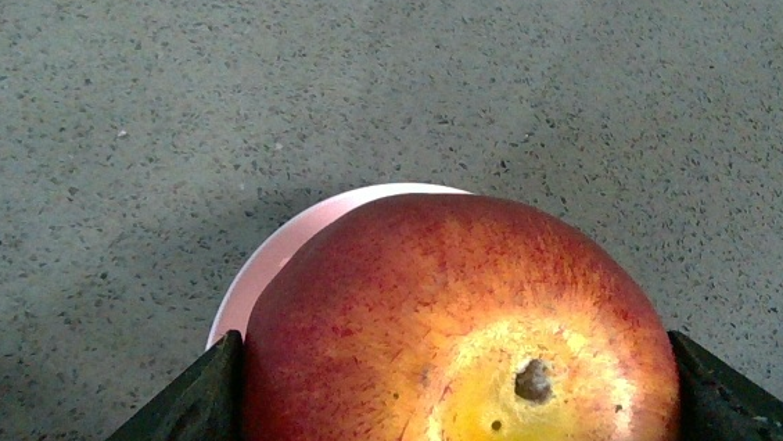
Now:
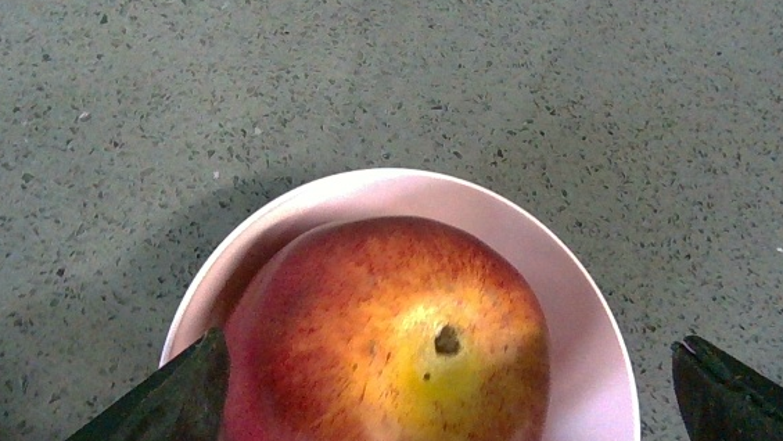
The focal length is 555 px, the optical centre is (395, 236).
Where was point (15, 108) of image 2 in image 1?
[61, 128]
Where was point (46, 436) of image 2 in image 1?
[94, 422]
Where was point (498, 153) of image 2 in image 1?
[501, 164]
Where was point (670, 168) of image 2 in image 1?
[664, 176]
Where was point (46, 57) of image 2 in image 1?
[87, 81]
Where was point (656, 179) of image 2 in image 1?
[650, 186]
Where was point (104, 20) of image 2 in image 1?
[138, 46]
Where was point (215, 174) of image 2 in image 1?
[241, 186]
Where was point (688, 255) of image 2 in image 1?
[681, 258]
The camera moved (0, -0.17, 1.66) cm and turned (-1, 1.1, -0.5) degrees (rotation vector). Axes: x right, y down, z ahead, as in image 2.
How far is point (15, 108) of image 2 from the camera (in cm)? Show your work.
Match in image 1: (61, 128)
Lens distortion: small
Without the rotation = (61, 128) rotated by (1, -1.1, 0.5) degrees = (46, 114)
Shift in x = 46 − 15 = 31 px
Pixels from centre = 46 − 395 = -349 px
Depth = (focal length × move right − pixels from centre × move ahead) ÷ shift = (555 × 0 − (-349) × 1.66) ÷ 31 = (0 − (-579.34)) ÷ 31 = 579.34 ÷ 31 = 18.7 cm
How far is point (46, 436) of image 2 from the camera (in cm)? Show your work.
Match in image 1: (94, 422)
Lens distortion: small
Without the rotation = (94, 422) rotated by (1, -1.1, 0.5) degrees = (80, 411)
Shift in x = 80 − 46 = 34 px
Pixels from centre = 80 − 395 = -315 px
Depth = (focal length × move right − pixels from centre × move ahead) ÷ shift = (555 × 0 − (-315) × 1.66) ÷ 34 = (0 − (-522.9)) ÷ 34 = 522.9 ÷ 34 = 15.4 cm
